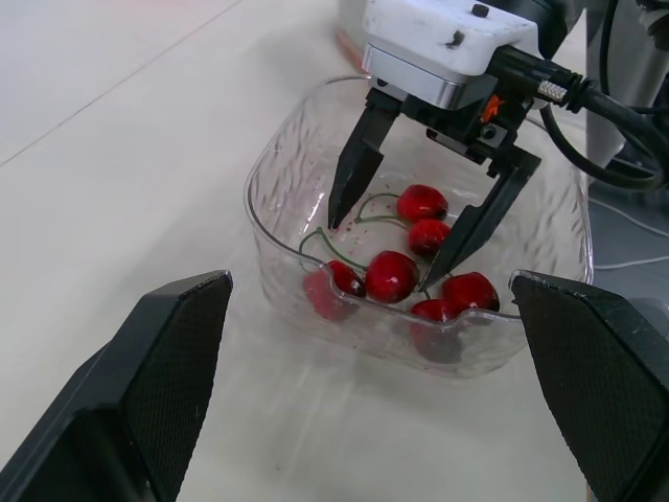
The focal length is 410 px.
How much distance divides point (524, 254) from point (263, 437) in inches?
7.25

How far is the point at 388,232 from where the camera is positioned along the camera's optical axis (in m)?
0.263

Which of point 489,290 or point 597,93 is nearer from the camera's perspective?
point 597,93

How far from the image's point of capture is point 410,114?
194mm

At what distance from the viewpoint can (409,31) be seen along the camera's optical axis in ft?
0.396

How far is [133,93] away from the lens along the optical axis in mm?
330

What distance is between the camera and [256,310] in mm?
216

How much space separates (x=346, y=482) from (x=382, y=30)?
0.170 meters

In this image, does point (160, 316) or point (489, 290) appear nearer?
point (160, 316)

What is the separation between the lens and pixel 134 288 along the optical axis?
21.7cm

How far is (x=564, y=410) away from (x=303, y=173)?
23.0 cm

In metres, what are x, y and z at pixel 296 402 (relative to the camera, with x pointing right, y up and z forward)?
(-0.019, -0.068, 0.191)

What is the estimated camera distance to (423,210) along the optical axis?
26.6 centimetres

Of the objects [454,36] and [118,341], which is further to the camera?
[454,36]

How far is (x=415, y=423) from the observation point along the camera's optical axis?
0.624 ft

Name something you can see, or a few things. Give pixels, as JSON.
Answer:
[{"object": "clear bowl", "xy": [287, 145]}]

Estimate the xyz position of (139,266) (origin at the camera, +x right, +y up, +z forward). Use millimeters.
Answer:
(-109, -6, 225)
